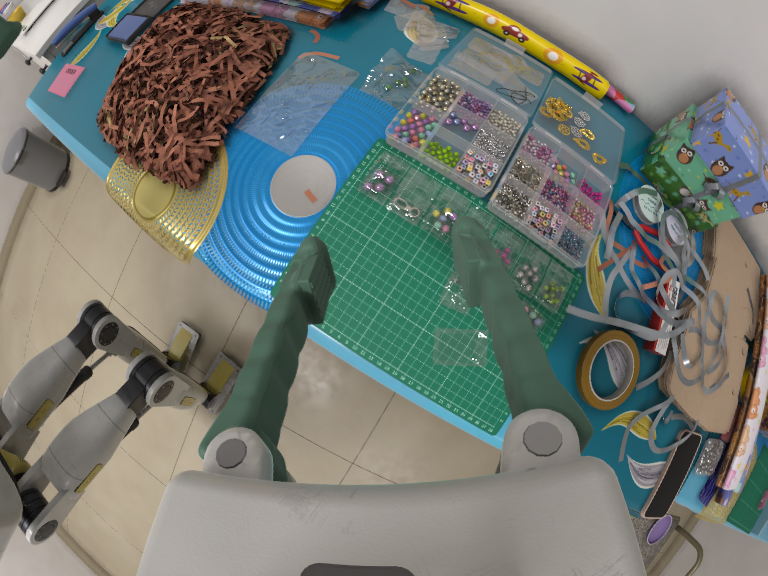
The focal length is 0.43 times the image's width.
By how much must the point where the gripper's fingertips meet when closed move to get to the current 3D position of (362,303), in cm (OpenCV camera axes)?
(-2.7, 3.4, 17.1)

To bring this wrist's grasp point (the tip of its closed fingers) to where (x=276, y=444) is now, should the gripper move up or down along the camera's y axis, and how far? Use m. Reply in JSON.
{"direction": "down", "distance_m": 0.069}

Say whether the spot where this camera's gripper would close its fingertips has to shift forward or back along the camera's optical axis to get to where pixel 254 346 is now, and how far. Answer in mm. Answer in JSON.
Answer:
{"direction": "back", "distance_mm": 64}

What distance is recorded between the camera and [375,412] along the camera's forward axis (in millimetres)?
1071

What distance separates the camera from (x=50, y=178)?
1.034m

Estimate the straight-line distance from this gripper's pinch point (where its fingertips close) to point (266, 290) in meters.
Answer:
0.219

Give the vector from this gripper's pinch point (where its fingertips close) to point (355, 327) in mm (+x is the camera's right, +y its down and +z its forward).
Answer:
(-34, 59, 169)

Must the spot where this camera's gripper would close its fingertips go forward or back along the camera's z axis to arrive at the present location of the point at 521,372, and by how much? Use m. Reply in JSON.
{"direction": "back", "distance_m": 0.091}

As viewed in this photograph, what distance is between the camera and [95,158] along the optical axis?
36.2 centimetres

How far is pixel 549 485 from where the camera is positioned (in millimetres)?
46

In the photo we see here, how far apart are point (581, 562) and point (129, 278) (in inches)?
59.81

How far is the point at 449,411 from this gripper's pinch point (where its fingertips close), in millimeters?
237

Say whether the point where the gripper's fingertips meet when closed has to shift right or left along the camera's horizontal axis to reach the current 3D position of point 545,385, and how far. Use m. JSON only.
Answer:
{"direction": "right", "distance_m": 0.039}

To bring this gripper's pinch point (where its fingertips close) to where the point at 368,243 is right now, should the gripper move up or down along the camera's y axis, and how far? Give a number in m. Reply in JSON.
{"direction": "up", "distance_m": 0.030}

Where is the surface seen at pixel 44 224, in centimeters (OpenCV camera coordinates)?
(-185.4, -34.7, 110.7)

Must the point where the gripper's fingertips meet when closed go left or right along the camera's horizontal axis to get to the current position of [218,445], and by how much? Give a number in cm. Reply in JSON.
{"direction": "left", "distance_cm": 4.8}

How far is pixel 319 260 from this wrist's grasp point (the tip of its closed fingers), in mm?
39

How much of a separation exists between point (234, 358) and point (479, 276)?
113.0 centimetres

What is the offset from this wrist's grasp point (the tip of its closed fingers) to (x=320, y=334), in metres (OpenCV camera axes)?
(-0.072, 0.067, 0.172)

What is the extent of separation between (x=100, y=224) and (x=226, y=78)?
52.72 inches
